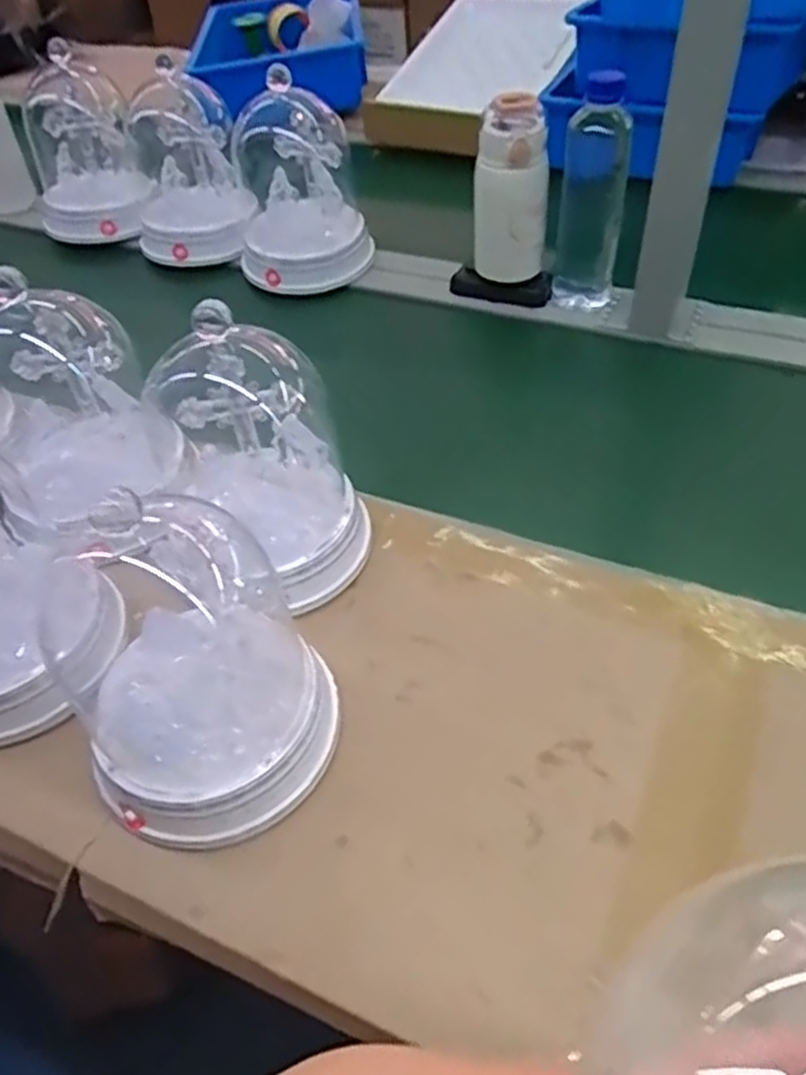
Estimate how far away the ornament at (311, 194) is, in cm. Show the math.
Edges: (281, 63), (301, 296)
True span: about 26.6 cm
Span in the image = sqrt((301 - 281)^2 + (296 - 63)^2) = 234 px
Focal length: about 770 px
Depth = focal length * true span / span in the image = 770 * 26.6 / 234 = 87.5 cm
